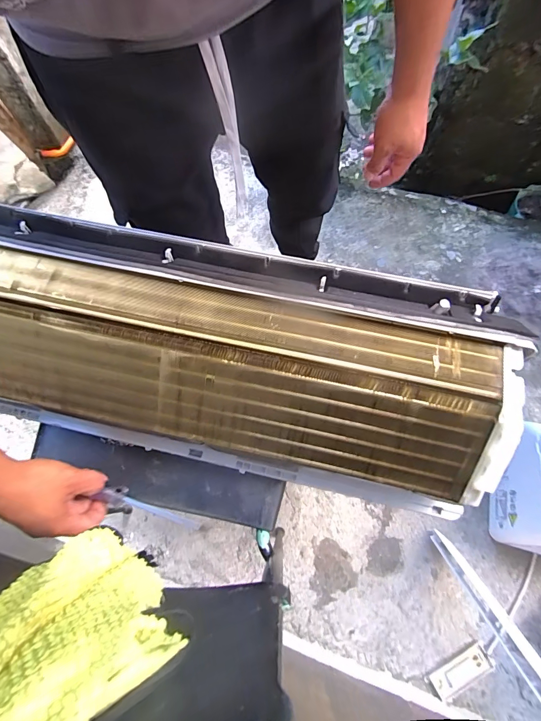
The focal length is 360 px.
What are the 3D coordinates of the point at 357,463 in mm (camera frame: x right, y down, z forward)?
(101, 121, 417)

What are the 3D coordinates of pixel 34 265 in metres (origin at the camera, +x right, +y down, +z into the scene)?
(-0.289, -0.117, 0.438)

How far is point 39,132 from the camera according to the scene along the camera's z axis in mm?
1391

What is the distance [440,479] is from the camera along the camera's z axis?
0.407 meters

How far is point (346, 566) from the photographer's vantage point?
880 millimetres

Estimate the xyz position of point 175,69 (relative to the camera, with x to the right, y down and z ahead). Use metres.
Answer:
(-0.112, -0.345, 0.423)

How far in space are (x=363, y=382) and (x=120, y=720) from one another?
1.040 ft

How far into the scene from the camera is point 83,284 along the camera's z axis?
0.425 m

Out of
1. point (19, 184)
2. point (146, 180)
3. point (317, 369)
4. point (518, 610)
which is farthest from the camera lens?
point (19, 184)

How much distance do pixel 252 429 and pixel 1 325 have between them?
12.75 inches

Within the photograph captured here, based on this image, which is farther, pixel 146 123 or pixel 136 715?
pixel 146 123

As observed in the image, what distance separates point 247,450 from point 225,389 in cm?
8.6

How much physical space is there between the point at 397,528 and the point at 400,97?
2.976 feet

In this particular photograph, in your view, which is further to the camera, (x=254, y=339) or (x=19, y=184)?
(x=19, y=184)

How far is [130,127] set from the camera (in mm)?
465

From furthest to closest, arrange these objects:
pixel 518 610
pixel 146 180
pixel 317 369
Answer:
pixel 518 610, pixel 146 180, pixel 317 369

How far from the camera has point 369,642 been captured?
0.819m

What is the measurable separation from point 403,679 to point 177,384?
88.2 centimetres

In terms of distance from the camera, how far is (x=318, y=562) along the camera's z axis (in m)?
0.882

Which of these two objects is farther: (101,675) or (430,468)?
(430,468)

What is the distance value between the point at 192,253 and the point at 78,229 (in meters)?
0.155

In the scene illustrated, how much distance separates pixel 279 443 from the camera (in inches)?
16.72

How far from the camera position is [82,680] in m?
0.192
